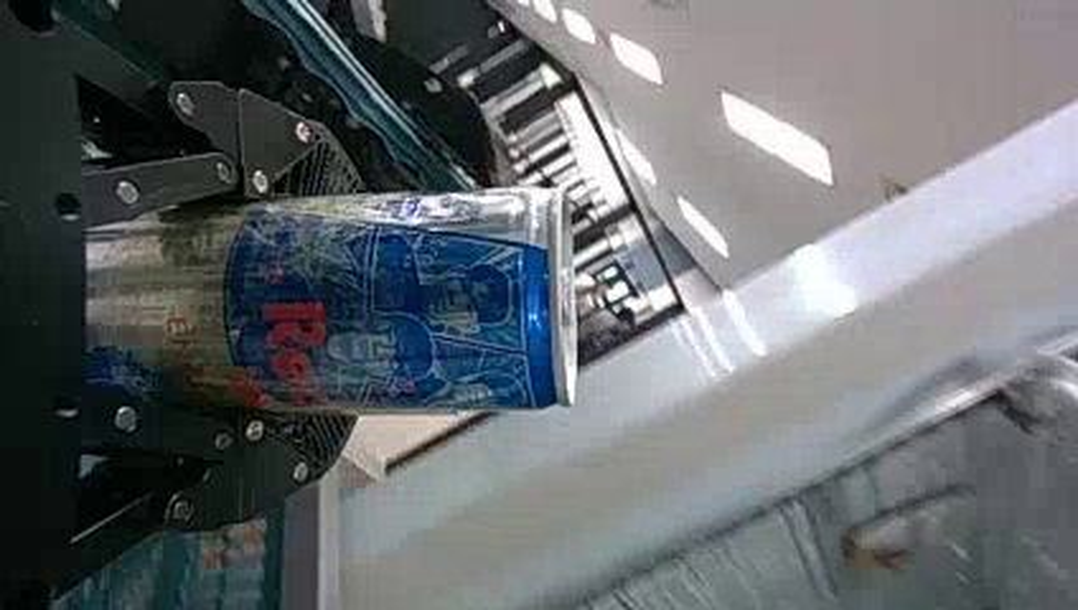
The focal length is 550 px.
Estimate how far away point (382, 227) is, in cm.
11.8
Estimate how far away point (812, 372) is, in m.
0.206
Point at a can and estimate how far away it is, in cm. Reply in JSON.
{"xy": [347, 301], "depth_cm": 11.4}
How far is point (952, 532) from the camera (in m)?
0.306
